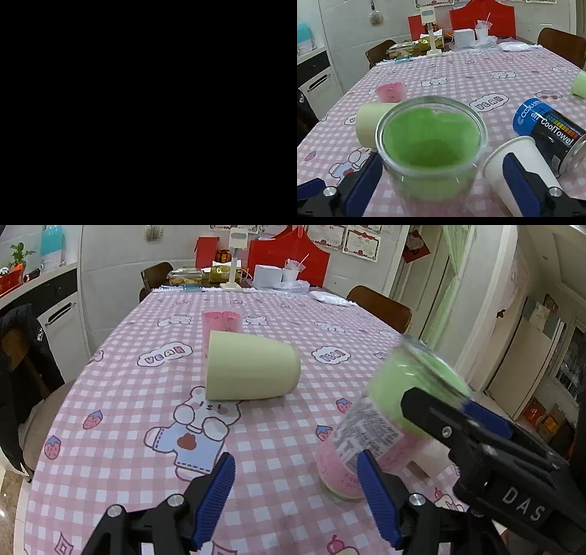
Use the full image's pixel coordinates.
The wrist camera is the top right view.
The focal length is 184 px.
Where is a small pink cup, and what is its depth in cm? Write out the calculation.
Location: (391, 91)
Opposite edges: (376, 93), (405, 91)
Size in the image = √((405 - 376)² + (93 - 91)²) = 29 px
Physical size ≈ 6.2 cm
Distance from the camera = focal length × physical size / size in the image = 184 × 6.2 / 29 = 39.3 cm
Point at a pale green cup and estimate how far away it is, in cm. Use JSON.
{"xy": [368, 124], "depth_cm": 26.7}
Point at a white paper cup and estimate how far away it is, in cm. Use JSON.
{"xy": [498, 170], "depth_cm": 17.5}
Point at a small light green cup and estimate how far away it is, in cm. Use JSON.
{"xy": [582, 84], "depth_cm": 32.7}
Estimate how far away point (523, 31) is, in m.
1.23
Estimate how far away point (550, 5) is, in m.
1.10
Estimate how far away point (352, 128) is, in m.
0.38
